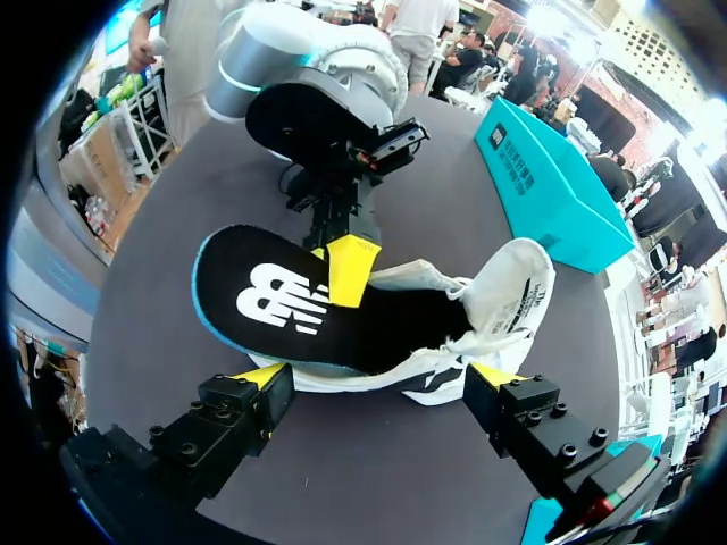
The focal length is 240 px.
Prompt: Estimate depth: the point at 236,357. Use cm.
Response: 19.7

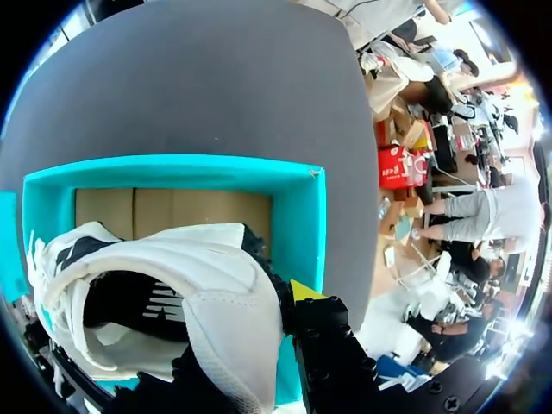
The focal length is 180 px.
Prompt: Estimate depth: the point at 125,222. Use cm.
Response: 20.6

